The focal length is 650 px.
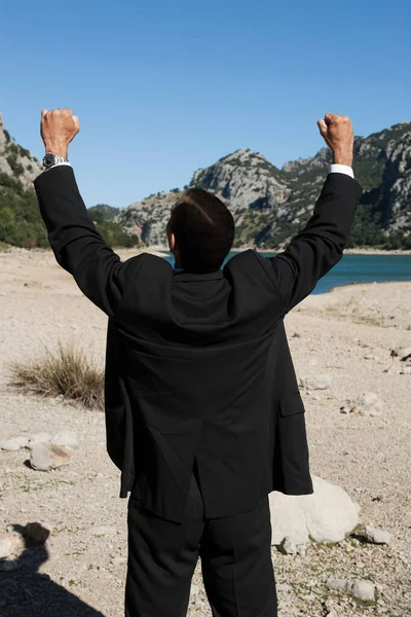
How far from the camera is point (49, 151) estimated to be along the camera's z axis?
215 cm

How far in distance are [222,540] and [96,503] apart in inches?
115

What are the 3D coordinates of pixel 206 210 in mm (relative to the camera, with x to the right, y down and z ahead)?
(2, -304, 2004)

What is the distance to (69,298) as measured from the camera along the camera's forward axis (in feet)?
59.1

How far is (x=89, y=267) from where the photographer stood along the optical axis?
198 cm

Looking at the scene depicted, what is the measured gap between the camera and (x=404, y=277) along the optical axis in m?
53.8

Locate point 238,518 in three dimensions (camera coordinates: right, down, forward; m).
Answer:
(0.11, 0.68, 2.09)

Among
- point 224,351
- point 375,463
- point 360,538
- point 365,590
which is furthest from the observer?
point 375,463

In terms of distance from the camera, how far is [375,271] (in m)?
64.2

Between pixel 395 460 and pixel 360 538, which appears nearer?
pixel 360 538

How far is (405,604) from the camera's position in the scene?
3.55 metres

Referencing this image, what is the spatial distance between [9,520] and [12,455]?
53.1 inches

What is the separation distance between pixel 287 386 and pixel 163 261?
599 millimetres

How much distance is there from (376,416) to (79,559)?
16.2 feet

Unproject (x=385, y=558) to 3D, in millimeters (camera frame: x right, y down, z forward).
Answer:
(1148, 1593, 4121)

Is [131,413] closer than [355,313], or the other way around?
[131,413]

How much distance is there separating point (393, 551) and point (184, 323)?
3042 mm

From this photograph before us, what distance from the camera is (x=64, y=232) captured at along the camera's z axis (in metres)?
2.02

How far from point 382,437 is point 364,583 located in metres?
3.55

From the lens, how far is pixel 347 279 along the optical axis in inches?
2046

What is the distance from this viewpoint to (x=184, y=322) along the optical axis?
1.91 m

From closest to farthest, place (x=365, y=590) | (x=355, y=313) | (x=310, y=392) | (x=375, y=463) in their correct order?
(x=365, y=590), (x=375, y=463), (x=310, y=392), (x=355, y=313)

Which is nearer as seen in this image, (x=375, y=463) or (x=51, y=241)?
(x=51, y=241)
